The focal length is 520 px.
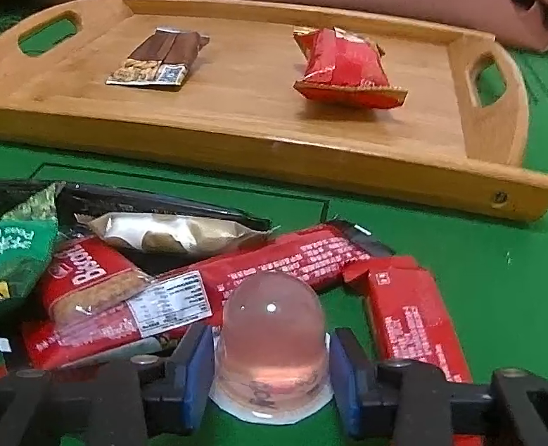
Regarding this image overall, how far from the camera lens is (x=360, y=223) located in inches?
9.38

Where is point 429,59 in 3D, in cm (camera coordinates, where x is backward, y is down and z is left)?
(-39.5, -13.0, -12.5)

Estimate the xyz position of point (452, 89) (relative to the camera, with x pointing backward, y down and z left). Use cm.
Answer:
(-34.5, -9.3, -12.5)

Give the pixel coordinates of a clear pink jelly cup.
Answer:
[271, 338]

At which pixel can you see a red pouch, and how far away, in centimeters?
(345, 67), 28.7 centimeters

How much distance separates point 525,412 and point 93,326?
0.415 feet

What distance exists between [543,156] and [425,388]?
268 mm

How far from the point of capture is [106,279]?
169mm

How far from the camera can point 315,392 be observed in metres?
0.142

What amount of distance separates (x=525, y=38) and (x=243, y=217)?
0.407m

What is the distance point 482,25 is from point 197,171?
35.7cm

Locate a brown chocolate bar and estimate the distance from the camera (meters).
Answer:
[158,61], 0.335 meters

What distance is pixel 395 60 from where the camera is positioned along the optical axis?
384 millimetres

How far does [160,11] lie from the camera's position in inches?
18.31

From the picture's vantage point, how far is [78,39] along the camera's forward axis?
1.295 feet

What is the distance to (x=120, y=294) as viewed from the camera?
16.5 centimetres

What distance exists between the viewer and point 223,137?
0.247 metres

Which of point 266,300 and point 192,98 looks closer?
point 266,300

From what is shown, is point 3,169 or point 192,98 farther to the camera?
point 192,98

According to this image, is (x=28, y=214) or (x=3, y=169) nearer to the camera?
(x=28, y=214)

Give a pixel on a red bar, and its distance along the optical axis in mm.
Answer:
(409, 317), 171 mm

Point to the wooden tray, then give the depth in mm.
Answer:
(207, 134), 249 mm
